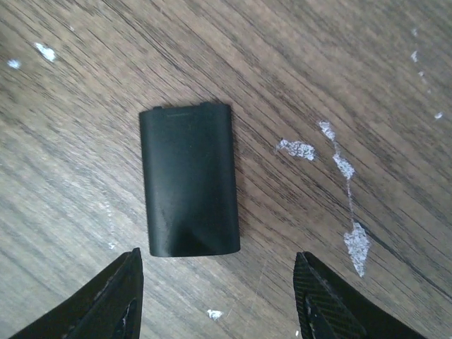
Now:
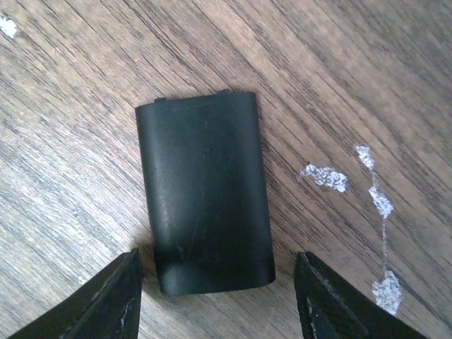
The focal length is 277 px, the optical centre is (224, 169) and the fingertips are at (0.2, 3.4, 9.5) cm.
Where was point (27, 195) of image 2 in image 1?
[67, 180]
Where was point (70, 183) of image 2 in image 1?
[99, 169]
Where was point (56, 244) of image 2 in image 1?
[91, 217]
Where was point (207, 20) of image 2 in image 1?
[195, 34]
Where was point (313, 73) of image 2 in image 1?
[279, 67]
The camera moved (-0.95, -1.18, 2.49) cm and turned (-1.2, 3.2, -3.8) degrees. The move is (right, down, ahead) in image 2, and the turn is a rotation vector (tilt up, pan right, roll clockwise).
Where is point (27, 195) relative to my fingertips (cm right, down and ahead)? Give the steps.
Match in image 1: (67, 180)
Lens distortion: small
Without the rotation = (67, 180) rotated by (1.2, -3.2, 3.8) degrees = (46, 163)
Disparity in y = 163 - 195 = -32 px
Pixels from centre = 163 - 169 = -6 px
Depth = (focal length × move down - pixels from centre × move ahead) / disparity = (277 × (-1.18) - (-6) × 2.49) / (-32) = (-326.86 - (-14.94)) / (-32) = -311.92 / (-32) = 9.7 cm
Right of the camera = (x - centre x) × depth / focal length = (27 - 224) × 9.7 / 277 = -6.9 cm
Down from the camera = (y - centre y) × depth / focal length = (195 - 169) × 9.7 / 277 = 0.9 cm
From the fingertips = (right, down, depth) - fingertips = (-6.9, 0.9, 9.7) - (0.2, 3.4, 9.5) = (-7.1, -2.5, 0.2) cm
Would the fingertips close on that exact spot? no
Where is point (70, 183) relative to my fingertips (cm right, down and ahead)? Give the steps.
Match in image 1: (99, 169)
Lens distortion: small
Without the rotation = (99, 169) rotated by (1.2, -3.2, 3.8) degrees = (80, 154)
Disparity in y = 154 - 183 = -29 px
Pixels from centre = 154 - 169 = -15 px
Depth = (focal length × move down - pixels from centre × move ahead) / disparity = (277 × (-1.18) - (-15) × 2.49) / (-29) = (-326.86 - (-37.35)) / (-29) = -289.51 / (-29) = 10.0 cm
Right of the camera = (x - centre x) × depth / focal length = (70 - 224) × 10.0 / 277 = -5.6 cm
Down from the camera = (y - centre y) × depth / focal length = (183 - 169) × 10.0 / 277 = 0.5 cm
From the fingertips = (right, down, depth) - fingertips = (-5.6, 0.5, 10.0) - (0.2, 3.4, 9.5) = (-5.8, -2.9, 0.5) cm
Would the fingertips close on that exact spot? no
